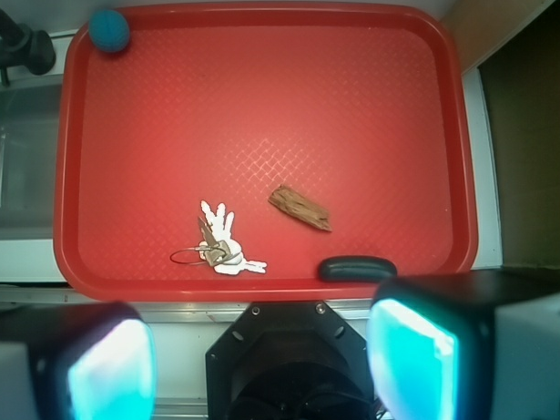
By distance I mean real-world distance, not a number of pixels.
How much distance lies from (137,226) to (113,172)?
0.059 meters

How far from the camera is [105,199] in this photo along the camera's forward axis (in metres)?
0.280

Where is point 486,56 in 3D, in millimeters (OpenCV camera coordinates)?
(201, -149, 281)

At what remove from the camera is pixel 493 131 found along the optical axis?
31.9cm

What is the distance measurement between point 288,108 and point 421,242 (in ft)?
0.617

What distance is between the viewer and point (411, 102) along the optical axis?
314 millimetres

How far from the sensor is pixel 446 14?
0.320m

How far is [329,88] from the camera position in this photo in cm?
30.9

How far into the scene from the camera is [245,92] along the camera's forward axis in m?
0.302

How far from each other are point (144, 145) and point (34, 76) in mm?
153

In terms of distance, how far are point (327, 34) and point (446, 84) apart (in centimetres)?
13.6

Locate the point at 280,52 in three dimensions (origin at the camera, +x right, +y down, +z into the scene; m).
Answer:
(0.000, -0.163, 0.309)

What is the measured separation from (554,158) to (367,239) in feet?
0.592

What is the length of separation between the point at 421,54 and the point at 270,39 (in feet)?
0.532

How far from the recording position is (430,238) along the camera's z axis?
30.1 centimetres

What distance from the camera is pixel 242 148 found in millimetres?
296

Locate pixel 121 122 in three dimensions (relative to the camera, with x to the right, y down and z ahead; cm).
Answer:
(-15.8, -8.8, 28.9)

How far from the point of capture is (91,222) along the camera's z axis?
27.7 cm
